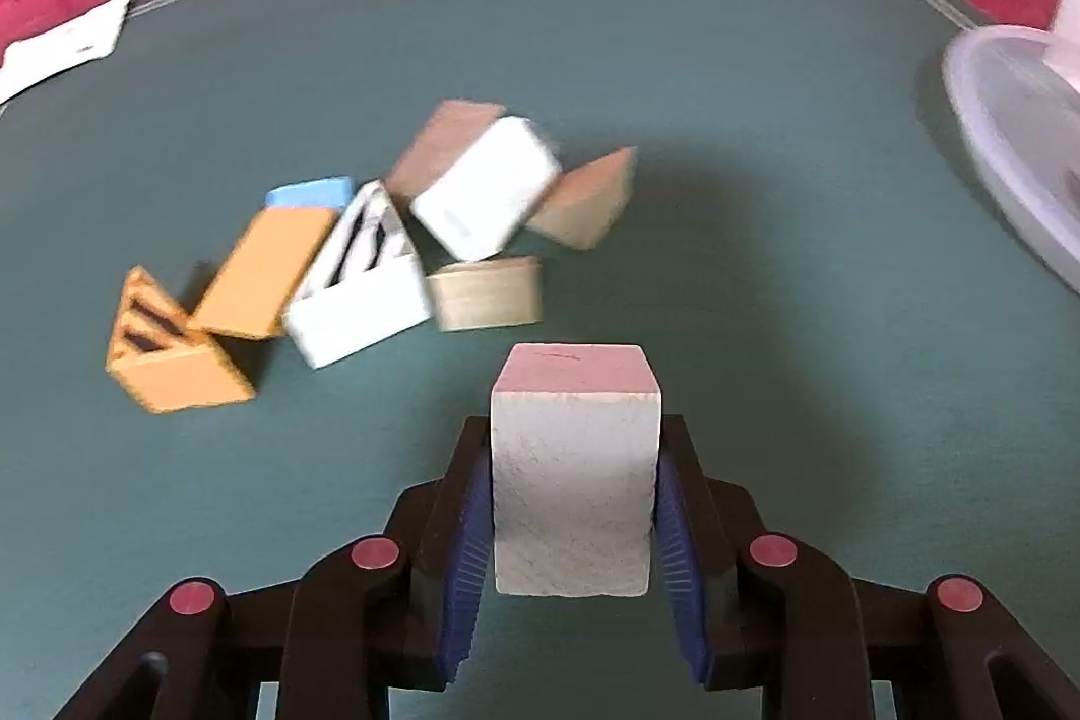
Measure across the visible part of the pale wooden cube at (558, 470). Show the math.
Real size: about 2.9 cm
Edge pixels: (492, 470), (655, 470)
Apparent size = 655 - 492 = 163 px
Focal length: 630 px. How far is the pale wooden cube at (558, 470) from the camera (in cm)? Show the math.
Distance = focal length * real size / apparent size = 630 * 2.9 / 163 = 11.2 cm
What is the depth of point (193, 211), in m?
0.237
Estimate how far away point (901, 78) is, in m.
0.298
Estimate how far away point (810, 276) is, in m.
0.210
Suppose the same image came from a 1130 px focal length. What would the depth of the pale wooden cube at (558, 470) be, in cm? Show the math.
Distance = focal length * real size / apparent size = 1130 * 2.9 / 163 = 20.1 cm
